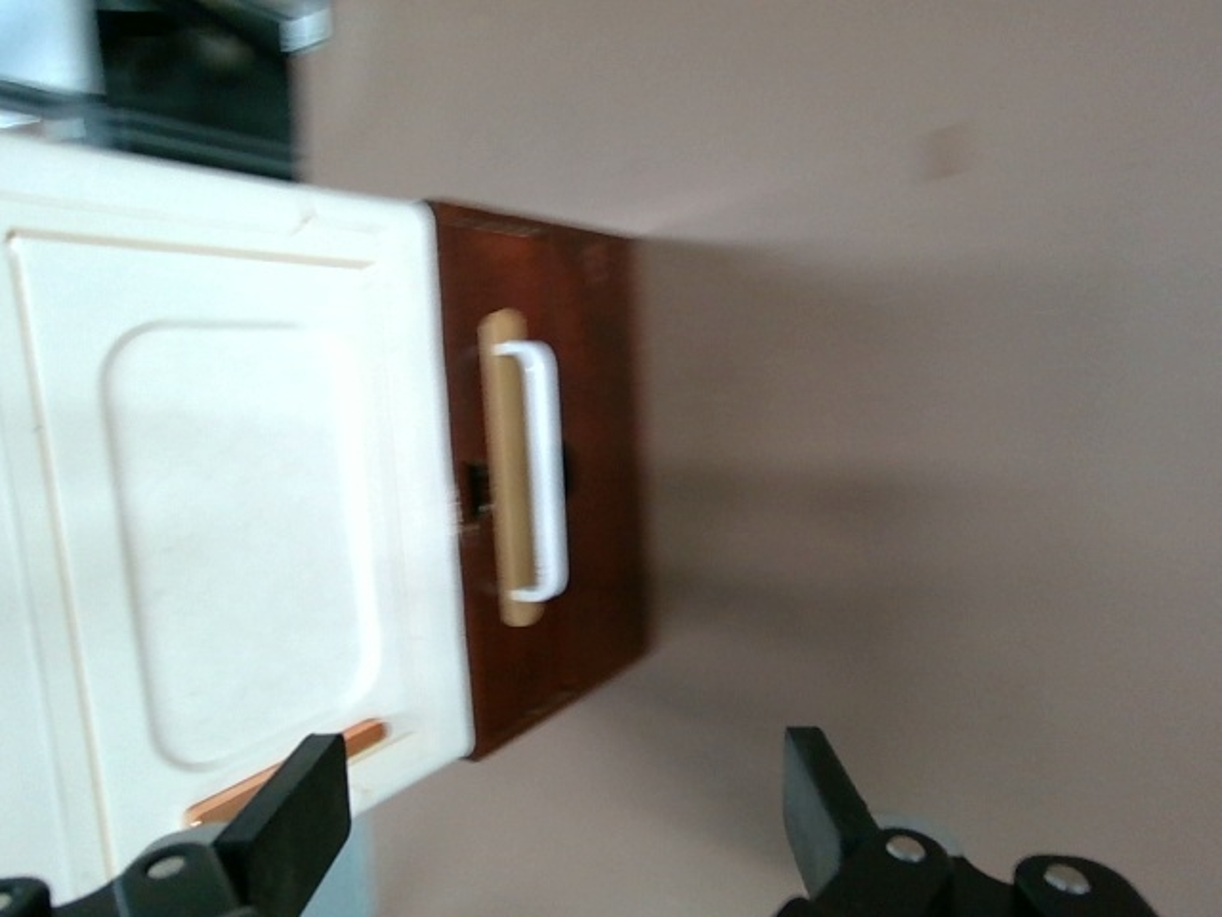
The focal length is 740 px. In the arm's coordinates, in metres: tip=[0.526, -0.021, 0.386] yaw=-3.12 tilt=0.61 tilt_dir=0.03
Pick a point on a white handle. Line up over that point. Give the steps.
White handle: at (541, 390)
Spot straight below the gripper: (937, 460)
Offset right in the image: about -0.206 m
Offset up in the image: about 0.048 m
Image right, in the arm's axes = (cos(yaw), sin(yaw)) = (cos(-3.12), sin(-3.12)) = (-1.000, -0.022)
Image up, in the arm's axes = (-sin(yaw), cos(yaw)) = (0.022, -1.000)
Move = offset right * image right + offset up * image up = -0.206 * (-1.000, -0.022) + 0.048 * (0.022, -1.000) = (0.207, -0.043) m
New position = tip + move = (0.526, -0.021) + (0.207, -0.043) = (0.733, -0.064) m
Distance to move = sqrt(0.207^2 + (-0.043)^2) = 0.211 m
Lined up before moving (within 0.02 m)? 0.211 >= 0.02, so no
